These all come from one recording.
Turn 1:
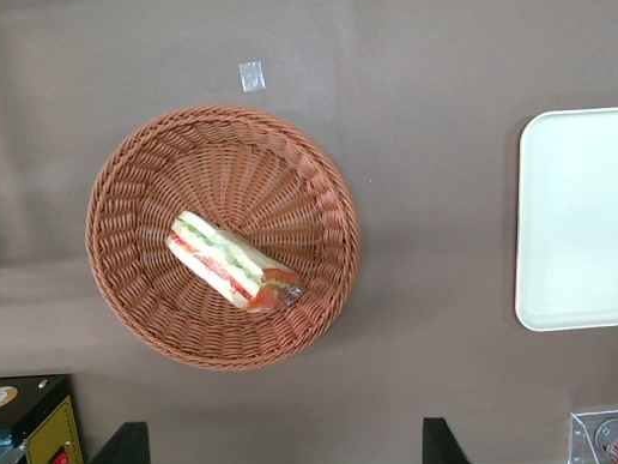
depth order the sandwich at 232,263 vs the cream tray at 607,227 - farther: the cream tray
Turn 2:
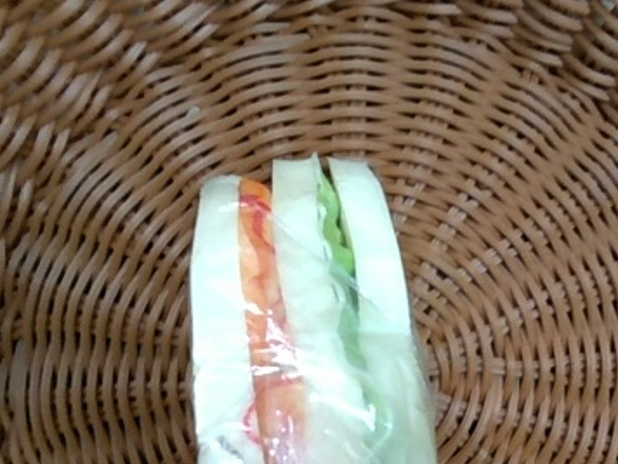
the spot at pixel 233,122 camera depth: 20.9 cm
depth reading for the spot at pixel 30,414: 21.0 cm
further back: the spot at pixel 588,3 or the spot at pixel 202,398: the spot at pixel 588,3
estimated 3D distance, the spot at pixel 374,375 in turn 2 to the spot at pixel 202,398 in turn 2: 3.7 cm
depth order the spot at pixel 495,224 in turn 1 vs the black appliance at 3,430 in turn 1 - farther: the spot at pixel 495,224 in turn 1
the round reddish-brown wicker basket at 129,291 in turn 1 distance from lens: 53.3 cm
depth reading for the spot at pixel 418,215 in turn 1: 55.2 cm
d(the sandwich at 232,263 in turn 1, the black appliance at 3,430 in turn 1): 29.1 cm
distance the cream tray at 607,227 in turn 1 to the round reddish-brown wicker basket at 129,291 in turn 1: 57.2 cm
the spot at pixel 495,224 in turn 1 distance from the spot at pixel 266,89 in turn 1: 31.1 cm
